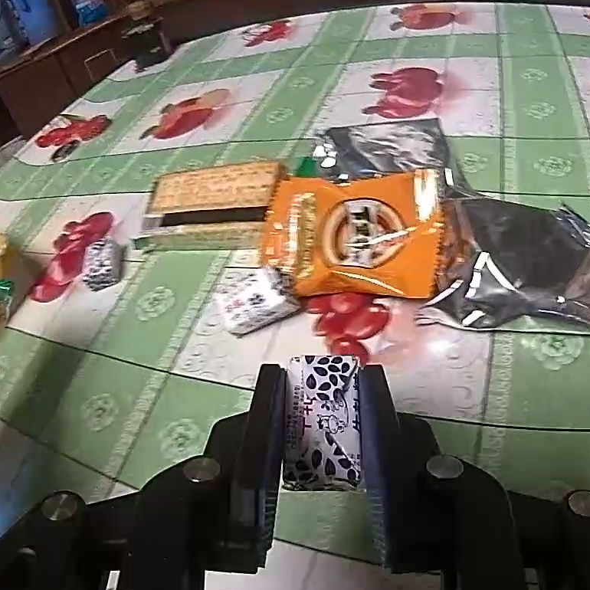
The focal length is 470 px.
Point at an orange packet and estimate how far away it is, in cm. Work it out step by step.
Pixel: (366, 236)
Endpoints: (263, 234), (442, 234)
Size in the image = 442 - 263 = 179 px
Actual size ~ 8.6 cm
Depth = focal length * actual size / size in the image = 470 * 8.6 / 179 = 22.6 cm
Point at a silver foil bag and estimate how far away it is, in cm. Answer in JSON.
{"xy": [511, 260], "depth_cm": 18.1}
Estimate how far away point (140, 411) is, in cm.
19.9
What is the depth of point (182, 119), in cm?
41.5
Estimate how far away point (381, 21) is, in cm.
48.4
